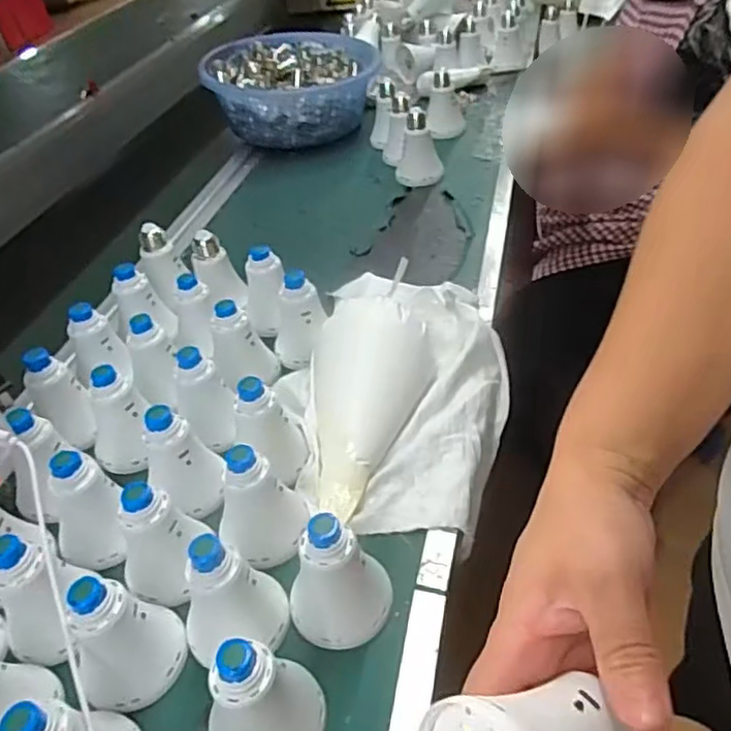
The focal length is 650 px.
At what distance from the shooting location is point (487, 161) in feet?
2.892

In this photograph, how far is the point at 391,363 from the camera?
53.8 cm

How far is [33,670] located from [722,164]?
47.0 centimetres

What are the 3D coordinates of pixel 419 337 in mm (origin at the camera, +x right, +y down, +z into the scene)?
(46, -24, 553)

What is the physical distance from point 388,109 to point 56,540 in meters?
0.715

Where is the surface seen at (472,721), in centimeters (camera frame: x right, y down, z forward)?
(3.7, 12.3, 22.3)

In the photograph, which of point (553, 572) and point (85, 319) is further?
point (85, 319)

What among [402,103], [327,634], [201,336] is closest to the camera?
[327,634]

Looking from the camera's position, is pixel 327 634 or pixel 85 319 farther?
pixel 85 319

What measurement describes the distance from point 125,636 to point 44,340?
0.462 meters

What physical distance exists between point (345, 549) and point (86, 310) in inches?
13.81

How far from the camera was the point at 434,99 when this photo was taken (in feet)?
3.163

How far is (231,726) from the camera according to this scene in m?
0.353

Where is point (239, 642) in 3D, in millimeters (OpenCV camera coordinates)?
(-63, 138, 322)

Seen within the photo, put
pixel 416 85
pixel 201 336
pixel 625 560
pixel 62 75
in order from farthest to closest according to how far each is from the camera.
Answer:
pixel 62 75, pixel 416 85, pixel 201 336, pixel 625 560

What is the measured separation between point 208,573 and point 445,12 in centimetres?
113.8

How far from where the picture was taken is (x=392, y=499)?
475 millimetres

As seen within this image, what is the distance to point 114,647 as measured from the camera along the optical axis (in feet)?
1.200

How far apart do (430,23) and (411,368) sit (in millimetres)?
881

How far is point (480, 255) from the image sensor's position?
2.345ft

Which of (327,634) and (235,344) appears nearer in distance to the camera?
(327,634)

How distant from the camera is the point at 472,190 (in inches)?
32.83

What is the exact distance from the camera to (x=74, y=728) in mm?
325
